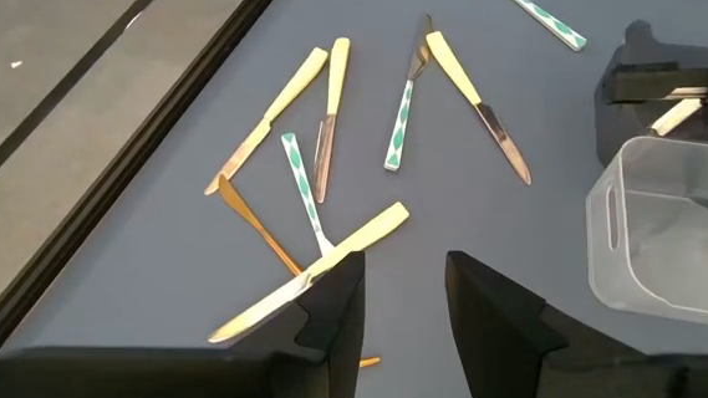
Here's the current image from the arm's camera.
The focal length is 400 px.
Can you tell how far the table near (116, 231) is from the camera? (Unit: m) 0.417
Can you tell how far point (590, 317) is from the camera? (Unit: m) 0.353
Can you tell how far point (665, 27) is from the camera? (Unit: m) 0.489
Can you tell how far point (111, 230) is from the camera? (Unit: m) 0.418
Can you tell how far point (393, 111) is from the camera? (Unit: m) 0.460
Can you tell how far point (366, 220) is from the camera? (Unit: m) 0.405
